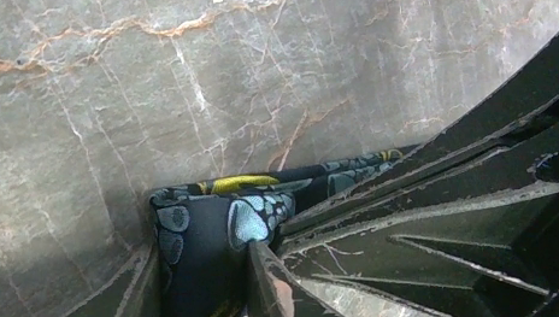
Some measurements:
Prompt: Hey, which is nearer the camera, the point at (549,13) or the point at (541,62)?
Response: point at (541,62)

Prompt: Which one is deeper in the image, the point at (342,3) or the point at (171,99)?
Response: point at (342,3)

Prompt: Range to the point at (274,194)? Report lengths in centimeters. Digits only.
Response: 16.3

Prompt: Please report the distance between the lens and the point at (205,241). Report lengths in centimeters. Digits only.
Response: 13.6

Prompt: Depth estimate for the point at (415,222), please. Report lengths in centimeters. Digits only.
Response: 15.4

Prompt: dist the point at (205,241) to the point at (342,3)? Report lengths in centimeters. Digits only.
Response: 13.4

